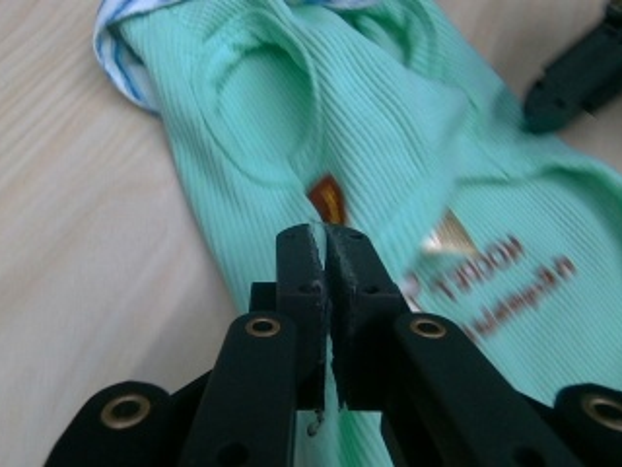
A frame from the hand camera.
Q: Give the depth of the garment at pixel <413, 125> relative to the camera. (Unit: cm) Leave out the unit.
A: 14.9
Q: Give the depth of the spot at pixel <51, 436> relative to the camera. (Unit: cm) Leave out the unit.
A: 11.7
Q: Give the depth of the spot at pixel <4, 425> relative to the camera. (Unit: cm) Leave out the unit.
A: 11.6
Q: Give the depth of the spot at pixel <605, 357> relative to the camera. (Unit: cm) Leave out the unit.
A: 16.1
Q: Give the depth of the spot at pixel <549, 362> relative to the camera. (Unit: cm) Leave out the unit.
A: 15.6
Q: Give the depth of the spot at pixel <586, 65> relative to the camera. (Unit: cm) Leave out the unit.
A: 17.5
